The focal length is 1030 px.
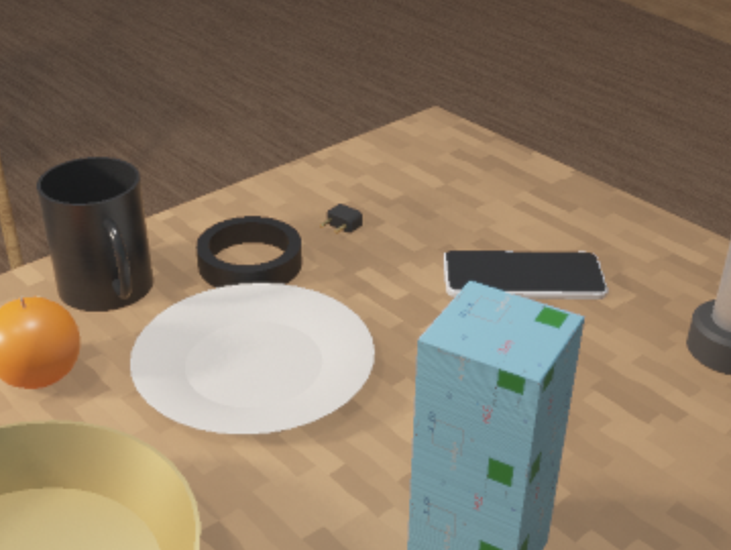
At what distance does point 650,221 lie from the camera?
1066 millimetres

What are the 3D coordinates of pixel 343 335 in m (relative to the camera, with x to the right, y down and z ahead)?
(-0.019, 0.052, 0.880)

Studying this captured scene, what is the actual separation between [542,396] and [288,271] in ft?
1.431

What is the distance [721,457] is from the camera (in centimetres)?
77.6

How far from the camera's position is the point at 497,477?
60.0cm

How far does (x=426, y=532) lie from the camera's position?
2.155 feet

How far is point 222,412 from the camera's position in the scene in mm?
798

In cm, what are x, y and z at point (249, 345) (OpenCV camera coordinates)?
(-9.9, 6.1, 87.9)

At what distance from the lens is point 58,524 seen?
70.8 centimetres

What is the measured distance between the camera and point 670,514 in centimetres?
72.8

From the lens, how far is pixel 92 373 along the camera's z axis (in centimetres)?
85.1

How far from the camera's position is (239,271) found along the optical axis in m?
0.937

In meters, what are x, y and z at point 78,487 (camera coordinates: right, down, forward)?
(-0.207, 0.154, 0.736)
